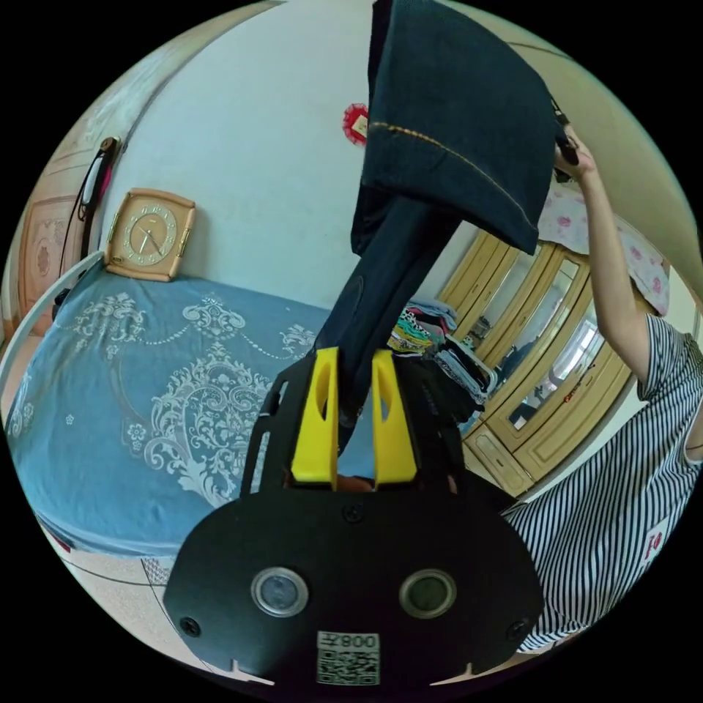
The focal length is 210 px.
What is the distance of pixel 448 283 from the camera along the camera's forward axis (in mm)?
2413

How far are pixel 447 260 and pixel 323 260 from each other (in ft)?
5.160

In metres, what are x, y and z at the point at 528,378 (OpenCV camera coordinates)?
(1.850, 0.225, 1.727)

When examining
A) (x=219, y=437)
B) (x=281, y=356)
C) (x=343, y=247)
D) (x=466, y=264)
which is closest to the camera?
(x=219, y=437)

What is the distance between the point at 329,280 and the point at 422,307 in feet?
3.260

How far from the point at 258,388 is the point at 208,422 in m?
0.257

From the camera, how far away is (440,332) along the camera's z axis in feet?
6.778

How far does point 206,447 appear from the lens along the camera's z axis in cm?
47.3

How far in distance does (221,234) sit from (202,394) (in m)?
1.045

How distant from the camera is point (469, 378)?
1635 millimetres

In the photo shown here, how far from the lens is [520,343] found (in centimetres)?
186.1

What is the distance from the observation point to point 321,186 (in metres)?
1.082

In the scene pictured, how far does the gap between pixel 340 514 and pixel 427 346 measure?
1842 mm

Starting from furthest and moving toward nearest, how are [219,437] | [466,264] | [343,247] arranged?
1. [466,264]
2. [343,247]
3. [219,437]

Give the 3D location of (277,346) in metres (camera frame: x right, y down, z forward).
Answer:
(-0.413, -0.059, 1.038)

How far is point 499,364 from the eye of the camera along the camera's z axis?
2.015 meters

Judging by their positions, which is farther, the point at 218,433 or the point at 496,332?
the point at 496,332

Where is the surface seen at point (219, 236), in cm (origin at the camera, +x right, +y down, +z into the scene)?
(-86.5, -76.8, 99.6)

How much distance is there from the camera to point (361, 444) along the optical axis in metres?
0.788

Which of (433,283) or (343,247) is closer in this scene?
(343,247)

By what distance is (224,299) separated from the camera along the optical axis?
1.068 m

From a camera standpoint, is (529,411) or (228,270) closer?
(228,270)

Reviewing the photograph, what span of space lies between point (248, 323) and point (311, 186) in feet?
3.229
